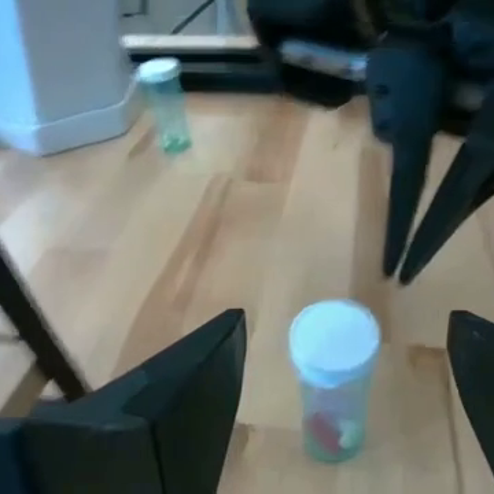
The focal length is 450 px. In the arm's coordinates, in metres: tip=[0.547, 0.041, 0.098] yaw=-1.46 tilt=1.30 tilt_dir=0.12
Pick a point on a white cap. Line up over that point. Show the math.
White cap: pixel (334, 331)
Spot straight below the gripper: (347, 377)
Error right in the picture ≈ -0.002 m
Error up in the picture ≈ 0.014 m
Picture right, in the arm's axes = (cos(yaw), sin(yaw)) = (cos(-1.46), sin(-1.46)) = (0.111, -0.994)
Picture up, in the arm's axes = (-sin(yaw), cos(yaw)) = (0.994, 0.111)
Move = error right × picture right + error up × picture up = -0.002 × (0.111, -0.994) + 0.014 × (0.994, 0.111) = (0.014, 0.004) m
Goal = tip + move = (0.547, 0.041) + (0.014, 0.004) = (0.561, 0.045) m
Length of the move = √(0.014² + 0.004²) = 0.015 m
Lined up to begin with (within 0.02 m)? 0.015 < 0.02, so yes
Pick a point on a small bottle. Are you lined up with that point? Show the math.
Small bottle: pixel (159, 70)
Spot straight below the gripper: (347, 377)
Error right in the picture ≈ -0.114 m
Error up in the picture ≈ 0.242 m
Picture right, in the arm's axes = (cos(yaw), sin(yaw)) = (cos(-1.46), sin(-1.46)) = (0.111, -0.994)
Picture up, in the arm's axes = (-sin(yaw), cos(yaw)) = (0.994, 0.111)
Move = error right × picture right + error up × picture up = -0.114 × (0.111, -0.994) + 0.242 × (0.994, 0.111) = (0.228, 0.140) m
Goal = tip + move = (0.547, 0.041) + (0.228, 0.140) = (0.775, 0.181) m
Length of the move = √(0.228² + 0.140²) = 0.268 m
Lined up (within 0.02 m)? 0.268 ≥ 0.02, so no
